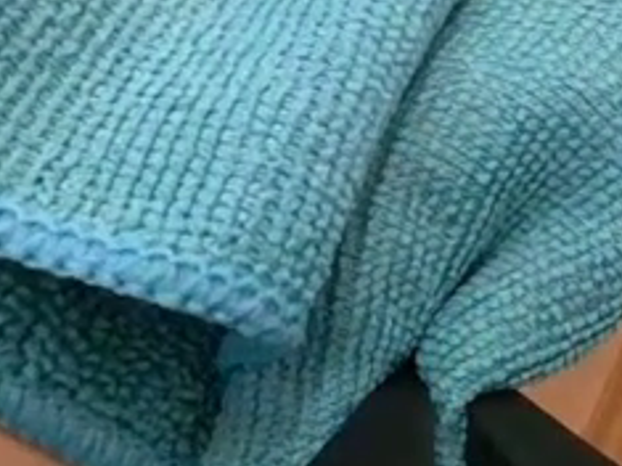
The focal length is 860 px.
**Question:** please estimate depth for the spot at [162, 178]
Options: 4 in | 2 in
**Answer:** 4 in

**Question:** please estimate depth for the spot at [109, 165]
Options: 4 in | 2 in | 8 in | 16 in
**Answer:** 4 in

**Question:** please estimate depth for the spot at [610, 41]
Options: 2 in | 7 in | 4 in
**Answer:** 4 in

